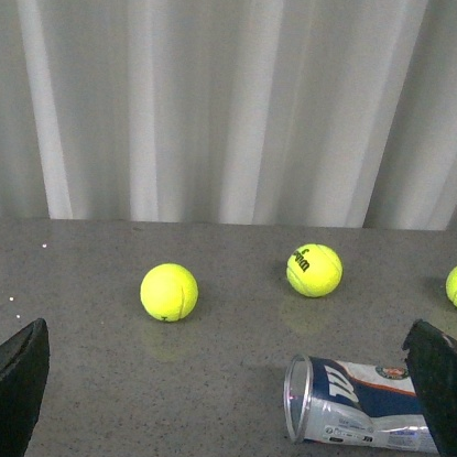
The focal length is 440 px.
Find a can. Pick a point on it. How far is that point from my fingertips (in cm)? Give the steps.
Where the fingertips would meet: at (223, 339), depth ~ 10.2 cm
Can: at (361, 402), depth ~ 36.8 cm
Forward = object depth - fingertip depth = 36.8 - 10.2 = 26.6 cm
Right of the fingertips ~ 14.0 cm
Down from the fingertips ~ 11.0 cm
Total distance = sqrt(forward**2 + right**2 + down**2) = sqrt(26.6**2 + 14.0**2 + 11.0**2) = 32.0 cm
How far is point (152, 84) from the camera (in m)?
0.606
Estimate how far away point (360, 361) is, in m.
0.483
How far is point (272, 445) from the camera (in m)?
0.388
